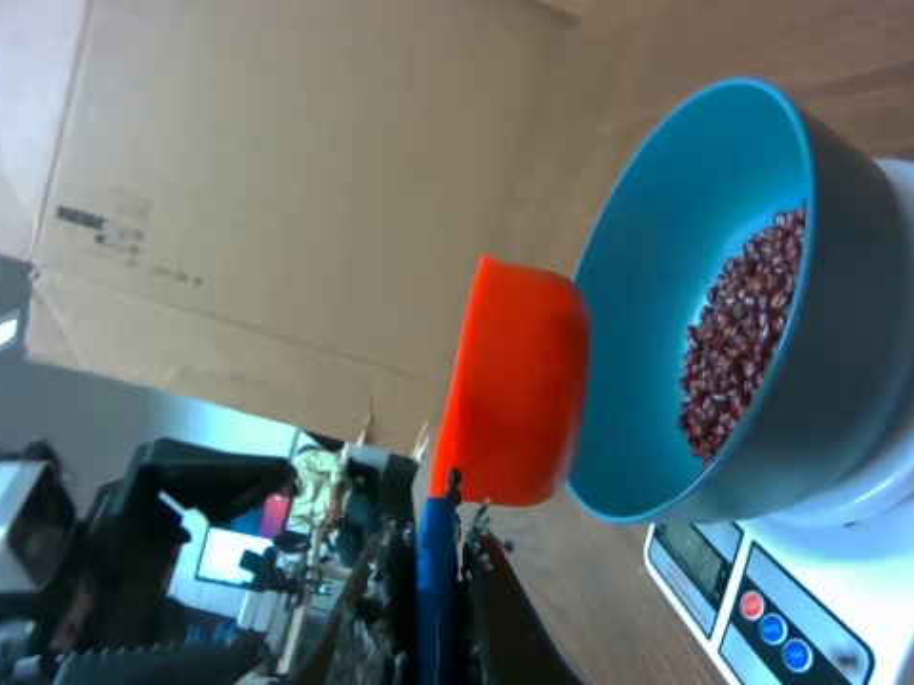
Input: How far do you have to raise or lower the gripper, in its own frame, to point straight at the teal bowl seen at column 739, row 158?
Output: up 33 mm
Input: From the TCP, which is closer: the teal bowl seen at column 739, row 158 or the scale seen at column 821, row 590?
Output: the scale
